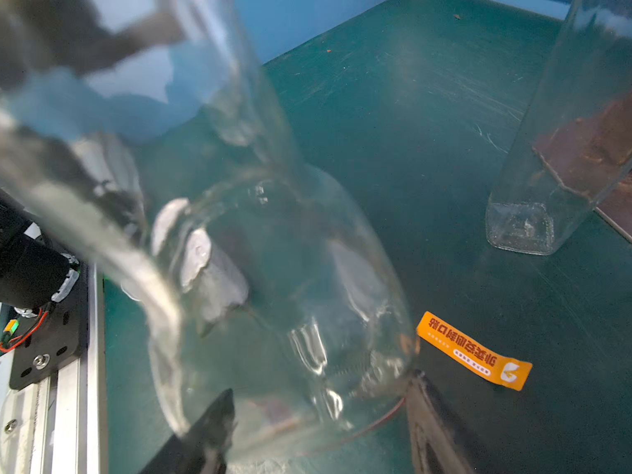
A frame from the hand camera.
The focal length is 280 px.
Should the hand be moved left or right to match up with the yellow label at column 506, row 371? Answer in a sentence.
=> In the photo, the yellow label at column 506, row 371 is found to the right of the gripper.
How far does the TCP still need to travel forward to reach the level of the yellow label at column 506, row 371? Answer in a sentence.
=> Counting only the direction the gripper points, the yellow label at column 506, row 371 is ahead of the jaw tips by 0.08 metres.
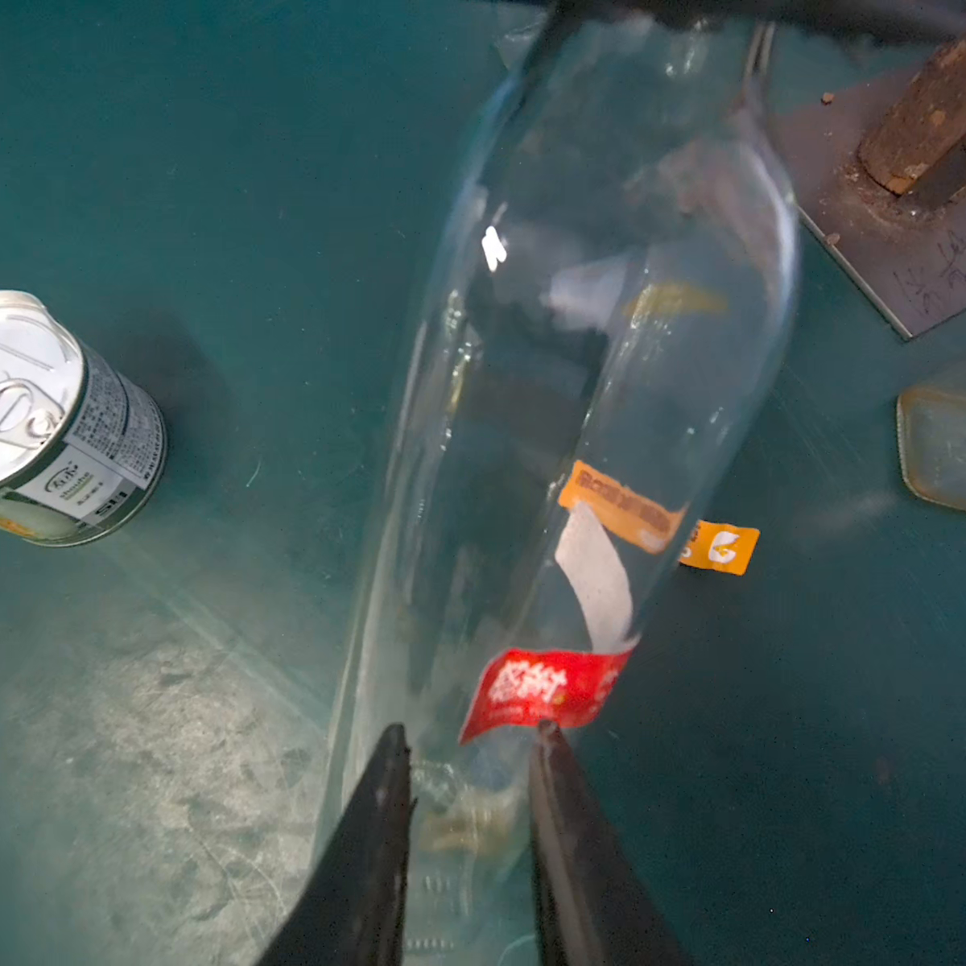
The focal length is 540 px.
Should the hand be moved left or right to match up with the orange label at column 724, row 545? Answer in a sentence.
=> In the photo, the orange label at column 724, row 545 is found to the right of the gripper.
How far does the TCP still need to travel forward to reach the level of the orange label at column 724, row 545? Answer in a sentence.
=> Counting only the direction the gripper points, the orange label at column 724, row 545 is ahead of the jaw tips by 0.13 metres.
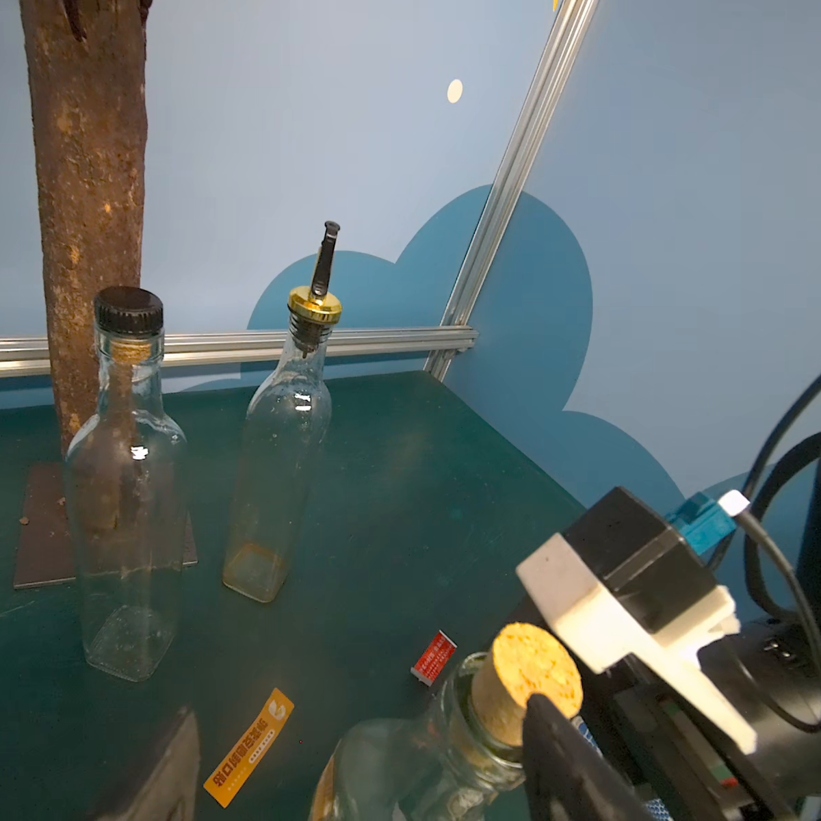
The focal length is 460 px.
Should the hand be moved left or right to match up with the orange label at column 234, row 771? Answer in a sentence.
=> In the photo, the orange label at column 234, row 771 is found to the left of the gripper.
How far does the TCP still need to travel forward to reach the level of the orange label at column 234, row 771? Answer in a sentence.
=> Counting only the direction the gripper points, the orange label at column 234, row 771 is ahead of the jaw tips by 0.13 metres.
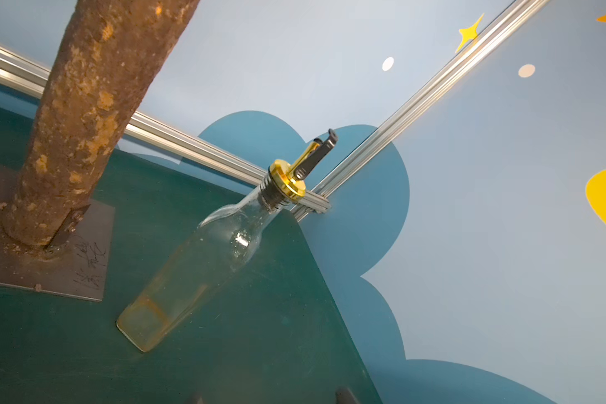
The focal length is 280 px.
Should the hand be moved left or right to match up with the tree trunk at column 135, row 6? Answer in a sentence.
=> In the photo, the tree trunk is found to the left of the gripper.
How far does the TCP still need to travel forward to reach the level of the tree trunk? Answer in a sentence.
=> Counting only the direction the gripper points, the tree trunk is ahead of the jaw tips by 0.14 metres.
